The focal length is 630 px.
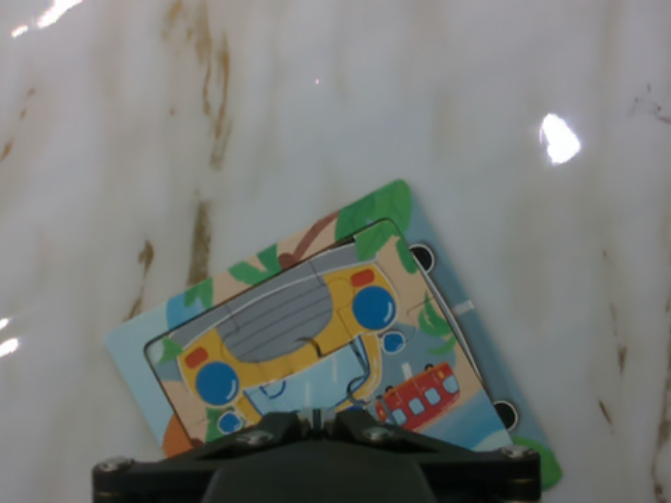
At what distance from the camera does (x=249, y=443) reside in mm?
128

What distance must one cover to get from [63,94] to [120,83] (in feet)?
0.083

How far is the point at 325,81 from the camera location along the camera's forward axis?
27.1cm

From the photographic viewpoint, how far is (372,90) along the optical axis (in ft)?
0.891

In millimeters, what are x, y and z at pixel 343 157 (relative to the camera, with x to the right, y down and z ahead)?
(3, -41, 272)

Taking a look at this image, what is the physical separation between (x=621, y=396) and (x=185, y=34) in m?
0.244

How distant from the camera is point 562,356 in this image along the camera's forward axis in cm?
27.4

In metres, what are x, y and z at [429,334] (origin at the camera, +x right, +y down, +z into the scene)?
(0.040, 0.035, 0.270)

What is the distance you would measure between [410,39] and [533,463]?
203 millimetres

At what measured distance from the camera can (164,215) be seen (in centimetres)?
27.2

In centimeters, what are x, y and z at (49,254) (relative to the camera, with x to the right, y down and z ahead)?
(-12.4, 0.1, 27.3)

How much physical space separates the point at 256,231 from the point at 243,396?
0.071 meters

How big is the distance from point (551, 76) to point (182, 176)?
164 millimetres

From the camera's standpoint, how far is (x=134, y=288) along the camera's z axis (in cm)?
27.3

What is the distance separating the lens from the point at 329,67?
271 mm

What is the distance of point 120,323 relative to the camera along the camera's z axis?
0.896ft

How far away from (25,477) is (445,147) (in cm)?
23.1

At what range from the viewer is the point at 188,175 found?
0.892ft
